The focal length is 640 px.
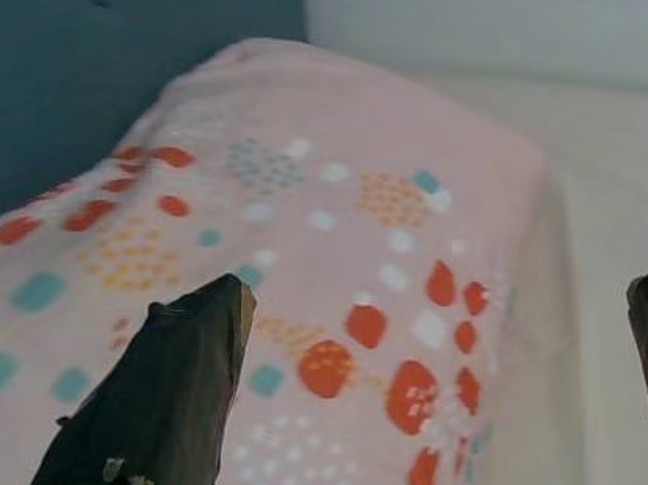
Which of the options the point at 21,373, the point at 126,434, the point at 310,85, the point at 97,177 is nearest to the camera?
the point at 126,434

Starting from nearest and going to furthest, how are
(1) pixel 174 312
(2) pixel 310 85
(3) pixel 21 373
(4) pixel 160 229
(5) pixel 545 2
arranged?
(1) pixel 174 312
(3) pixel 21 373
(4) pixel 160 229
(2) pixel 310 85
(5) pixel 545 2

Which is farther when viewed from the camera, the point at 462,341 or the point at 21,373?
the point at 462,341

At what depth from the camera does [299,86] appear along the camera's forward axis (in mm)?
567

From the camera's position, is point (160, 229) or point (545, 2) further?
point (545, 2)

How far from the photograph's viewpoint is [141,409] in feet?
0.240

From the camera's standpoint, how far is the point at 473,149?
0.565m

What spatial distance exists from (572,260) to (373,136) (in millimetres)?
258

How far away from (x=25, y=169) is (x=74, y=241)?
0.367 ft

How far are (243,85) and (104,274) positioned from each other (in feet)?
0.836

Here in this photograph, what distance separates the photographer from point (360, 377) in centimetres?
36.4

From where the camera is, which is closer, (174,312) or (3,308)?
(174,312)

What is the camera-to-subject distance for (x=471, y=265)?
18.34 inches

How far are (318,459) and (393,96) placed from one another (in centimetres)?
36.3

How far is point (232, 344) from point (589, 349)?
0.499 meters

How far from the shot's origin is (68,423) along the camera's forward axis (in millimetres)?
74

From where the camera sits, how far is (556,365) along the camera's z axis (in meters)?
0.521

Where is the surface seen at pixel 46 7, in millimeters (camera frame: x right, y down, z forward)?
(-195, -166, 465)

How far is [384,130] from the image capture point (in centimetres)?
53.4

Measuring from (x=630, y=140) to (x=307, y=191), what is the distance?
55.1cm

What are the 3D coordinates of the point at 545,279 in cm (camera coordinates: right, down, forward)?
(21.4, 3.6, 61.1)

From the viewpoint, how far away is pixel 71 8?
48.9 centimetres

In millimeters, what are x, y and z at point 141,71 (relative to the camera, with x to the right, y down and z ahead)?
(-160, -151, 577)
